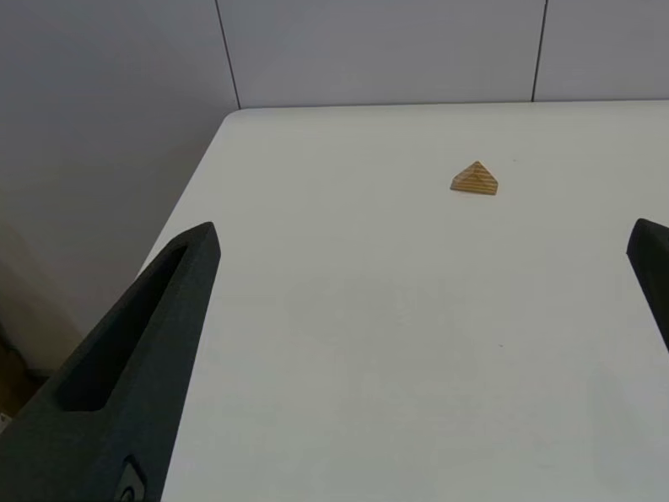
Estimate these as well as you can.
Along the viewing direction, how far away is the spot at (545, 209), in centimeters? 52.7
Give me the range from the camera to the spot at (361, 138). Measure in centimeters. 66.8
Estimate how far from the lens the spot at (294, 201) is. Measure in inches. 22.6
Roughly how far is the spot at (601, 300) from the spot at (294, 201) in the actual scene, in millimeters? 313
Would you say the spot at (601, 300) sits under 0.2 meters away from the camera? Nope
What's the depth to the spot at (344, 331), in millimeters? 429
